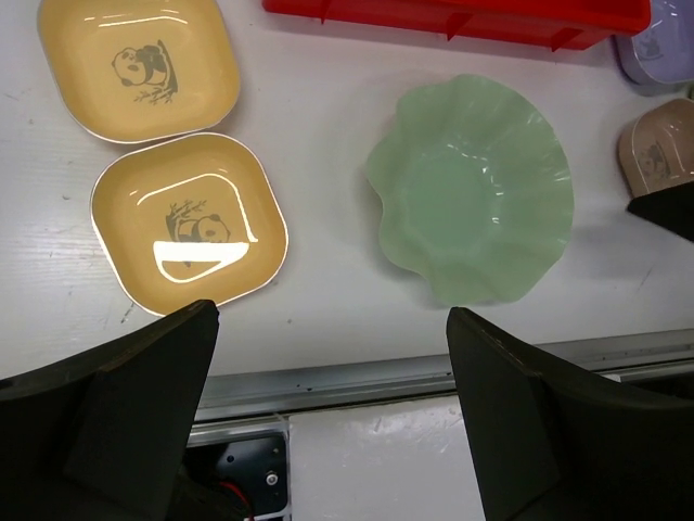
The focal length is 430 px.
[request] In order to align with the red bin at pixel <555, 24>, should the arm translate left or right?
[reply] Right, judging by the image.
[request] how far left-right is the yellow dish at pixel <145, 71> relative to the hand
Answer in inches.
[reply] From here, 7 inches to the left.
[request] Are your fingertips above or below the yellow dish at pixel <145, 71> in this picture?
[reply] In the picture, the fingertips are below the yellow dish at pixel <145, 71>.
